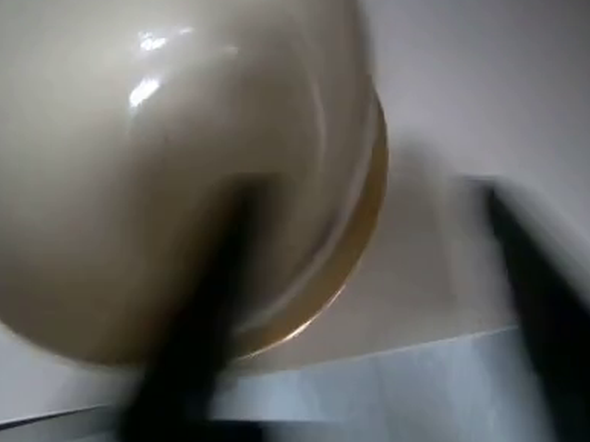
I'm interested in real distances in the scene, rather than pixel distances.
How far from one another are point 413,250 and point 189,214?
8.1 centimetres

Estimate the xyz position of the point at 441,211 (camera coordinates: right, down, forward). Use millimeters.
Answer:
(53, -4, 178)

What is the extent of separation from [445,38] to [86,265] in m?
0.156

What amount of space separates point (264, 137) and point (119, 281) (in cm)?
7.0

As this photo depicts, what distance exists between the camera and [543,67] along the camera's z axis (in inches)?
6.69

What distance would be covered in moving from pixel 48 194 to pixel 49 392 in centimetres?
11.3

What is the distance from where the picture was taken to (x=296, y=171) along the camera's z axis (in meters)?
0.158

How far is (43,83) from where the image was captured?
169mm

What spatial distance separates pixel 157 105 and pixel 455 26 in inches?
4.56

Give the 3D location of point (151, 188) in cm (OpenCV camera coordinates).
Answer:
(-5.0, -1.2, 17.8)

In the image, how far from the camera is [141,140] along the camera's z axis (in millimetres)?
178

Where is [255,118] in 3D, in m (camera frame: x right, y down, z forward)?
(-0.013, -0.034, 0.163)

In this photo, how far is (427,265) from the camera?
0.582 feet

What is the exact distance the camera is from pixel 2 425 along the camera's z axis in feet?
0.818

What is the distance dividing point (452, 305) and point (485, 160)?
0.053 metres

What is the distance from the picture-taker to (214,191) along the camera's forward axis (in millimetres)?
170

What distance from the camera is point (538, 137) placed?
6.59 inches

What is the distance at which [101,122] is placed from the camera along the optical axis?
0.582 feet
